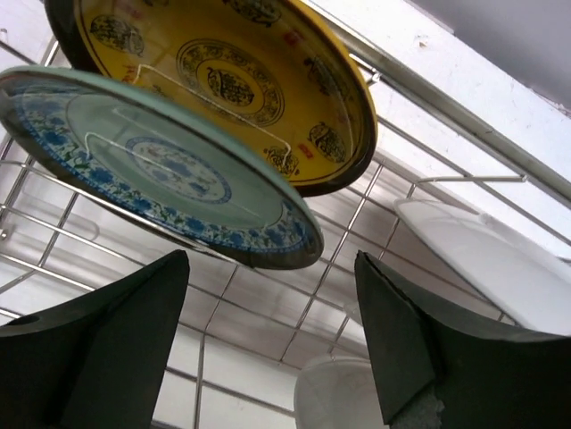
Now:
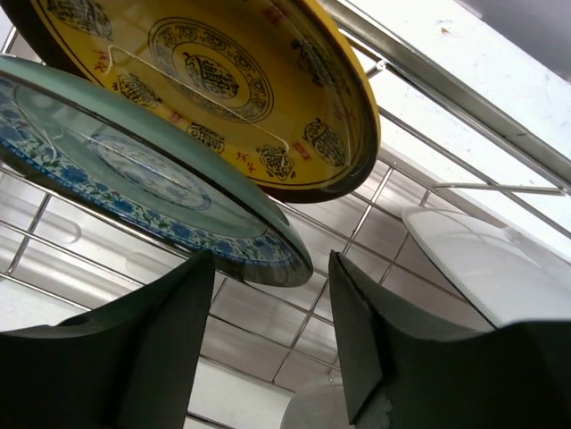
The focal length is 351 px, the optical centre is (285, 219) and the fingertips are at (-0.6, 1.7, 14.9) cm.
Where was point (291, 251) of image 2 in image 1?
[303, 235]
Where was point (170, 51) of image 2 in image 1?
[196, 66]
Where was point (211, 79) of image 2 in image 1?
[230, 90]
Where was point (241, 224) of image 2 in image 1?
[256, 215]
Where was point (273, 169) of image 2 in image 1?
[278, 168]
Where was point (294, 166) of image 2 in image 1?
[298, 164]
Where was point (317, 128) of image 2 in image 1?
[320, 130]
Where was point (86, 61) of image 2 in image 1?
[115, 74]
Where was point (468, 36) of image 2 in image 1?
[442, 49]
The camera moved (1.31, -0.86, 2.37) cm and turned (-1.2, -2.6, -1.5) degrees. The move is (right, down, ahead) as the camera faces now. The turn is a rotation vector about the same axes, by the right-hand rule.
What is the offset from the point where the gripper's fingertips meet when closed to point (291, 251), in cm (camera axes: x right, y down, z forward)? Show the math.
In image 1: (303, 235)
Lens distortion: small
Without the rotation = (303, 235) rotated by (1.2, 2.6, 1.5) degrees = (319, 228)
Shift in x = 319 - 291 = 28 px
Pixels from centre = 319 - 285 = 34 px
Depth = (focal length * move right - pixels from centre * move ahead) / shift = (351 * 1.31 - 34 * 2.37) / 28 = (459.81 - 80.58) / 28 = 379.23 / 28 = 13.5 cm
Right of the camera = (x - centre x) * depth / focal length = (291 - 285) * 13.5 / 351 = 0.2 cm
Down from the camera = (y - centre y) * depth / focal length = (251 - 219) * 13.5 / 351 = 1.2 cm
Offset = (right, down, depth) - fingertips = (0.2, 1.2, 13.5) - (-0.6, 1.7, 14.9) = (0.8, -0.5, -1.4) cm
Between the fingers? maybe
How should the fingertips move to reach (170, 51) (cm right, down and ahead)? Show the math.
In image 1: (196, 66)
Lens distortion: small
Without the rotation = (196, 66) rotated by (1.2, 2.6, 1.5) degrees = (216, 57)
Shift in x = 216 - 170 = 46 px
Pixels from centre = 216 - 285 = -69 px
Depth = (focal length * move right - pixels from centre * move ahead) / shift = (351 * 1.31 - (-69) * 2.37) / 46 = (459.81 - (-163.53)) / 46 = 623.34 / 46 = 13.6 cm
Right of the camera = (x - centre x) * depth / focal length = (170 - 285) * 13.6 / 351 = -4.5 cm
Down from the camera = (y - centre y) * depth / focal length = (51 - 219) * 13.6 / 351 = -6.5 cm
Offset = (right, down, depth) - fingertips = (-4.5, -6.5, 13.6) - (-0.6, 1.7, 14.9) = (-3.9, -8.2, -1.3) cm
Between the fingers? no
